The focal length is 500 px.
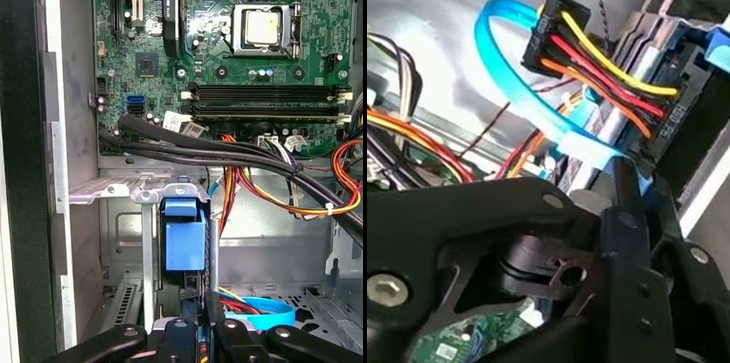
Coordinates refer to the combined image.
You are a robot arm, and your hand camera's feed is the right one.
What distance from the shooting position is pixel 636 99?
0.491 feet

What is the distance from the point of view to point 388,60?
0.304 metres

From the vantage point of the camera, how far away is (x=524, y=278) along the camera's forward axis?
0.111 metres

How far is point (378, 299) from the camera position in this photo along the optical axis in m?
0.071

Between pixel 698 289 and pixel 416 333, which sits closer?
pixel 416 333

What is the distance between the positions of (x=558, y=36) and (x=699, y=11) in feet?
0.188

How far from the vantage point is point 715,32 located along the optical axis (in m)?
0.147

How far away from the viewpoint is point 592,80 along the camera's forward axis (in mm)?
151

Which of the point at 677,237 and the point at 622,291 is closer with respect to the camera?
the point at 622,291

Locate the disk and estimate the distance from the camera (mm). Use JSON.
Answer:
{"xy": [704, 91], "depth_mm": 153}

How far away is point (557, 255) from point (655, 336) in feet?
0.122

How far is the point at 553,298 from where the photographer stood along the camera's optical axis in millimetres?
114

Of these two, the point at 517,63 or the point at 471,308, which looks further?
the point at 517,63

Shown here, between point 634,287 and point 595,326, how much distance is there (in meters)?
0.012

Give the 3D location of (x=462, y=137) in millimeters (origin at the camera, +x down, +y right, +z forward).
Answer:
(-27, -53, 322)

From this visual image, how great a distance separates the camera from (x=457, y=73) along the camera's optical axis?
1.011 ft

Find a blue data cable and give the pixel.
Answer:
(496, 57)

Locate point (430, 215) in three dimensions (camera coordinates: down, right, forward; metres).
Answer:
(0.006, -0.021, 0.092)

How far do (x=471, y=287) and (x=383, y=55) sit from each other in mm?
230
